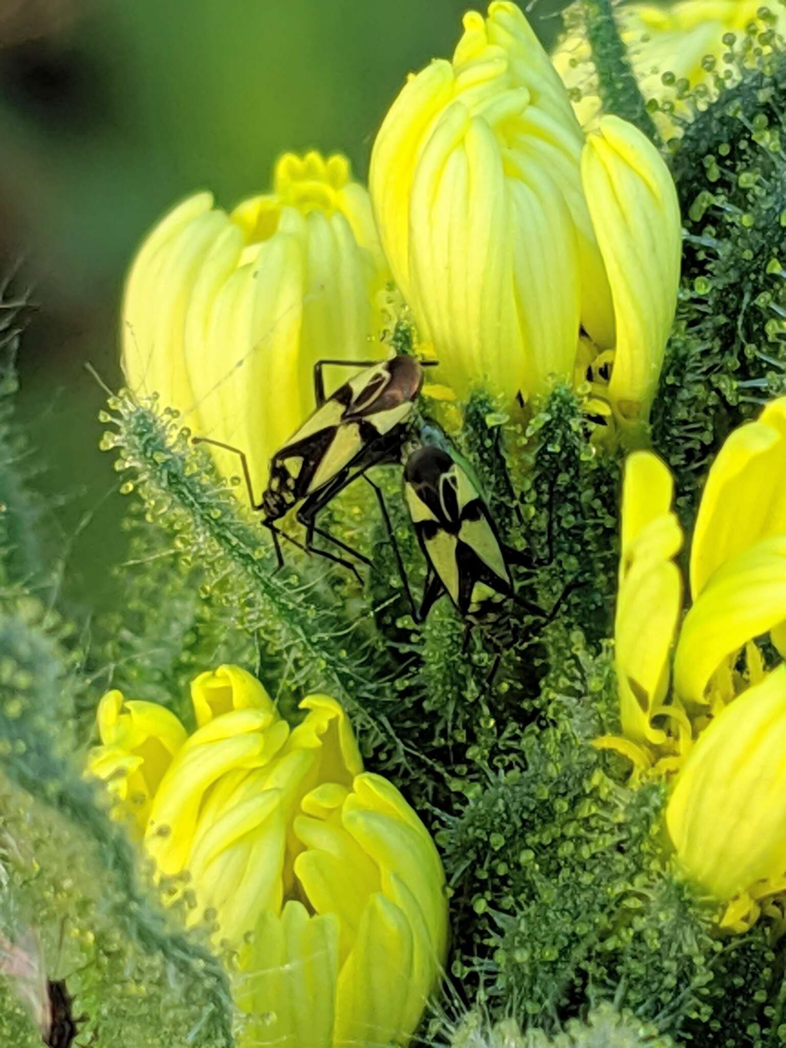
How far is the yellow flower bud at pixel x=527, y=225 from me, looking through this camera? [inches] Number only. 2.2
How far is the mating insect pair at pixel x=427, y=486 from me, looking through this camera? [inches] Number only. 2.3
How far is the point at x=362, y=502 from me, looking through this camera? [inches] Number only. 2.5
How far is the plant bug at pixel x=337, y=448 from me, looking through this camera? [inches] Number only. 2.4
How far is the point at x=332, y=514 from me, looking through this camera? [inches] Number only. 2.4
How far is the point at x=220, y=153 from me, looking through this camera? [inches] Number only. 3.1
